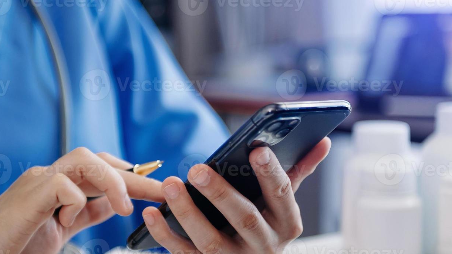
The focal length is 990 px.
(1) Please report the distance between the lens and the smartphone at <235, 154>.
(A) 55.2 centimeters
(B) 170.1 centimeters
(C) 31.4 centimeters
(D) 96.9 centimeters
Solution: (A) 55.2 centimeters
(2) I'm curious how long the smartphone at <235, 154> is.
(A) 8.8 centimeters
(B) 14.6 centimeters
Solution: (B) 14.6 centimeters
